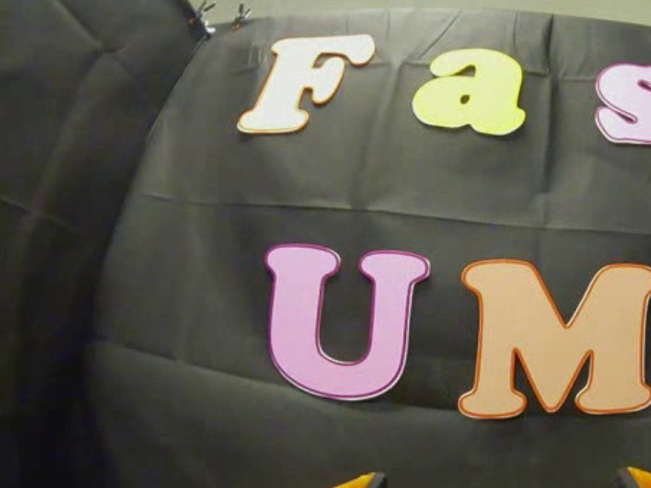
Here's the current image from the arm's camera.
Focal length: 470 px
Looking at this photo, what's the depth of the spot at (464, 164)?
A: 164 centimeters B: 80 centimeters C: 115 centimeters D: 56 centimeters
B
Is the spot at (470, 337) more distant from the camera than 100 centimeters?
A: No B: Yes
A
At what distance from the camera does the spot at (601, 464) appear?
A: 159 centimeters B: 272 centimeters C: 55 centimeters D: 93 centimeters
C
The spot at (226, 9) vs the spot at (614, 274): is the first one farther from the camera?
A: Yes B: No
A
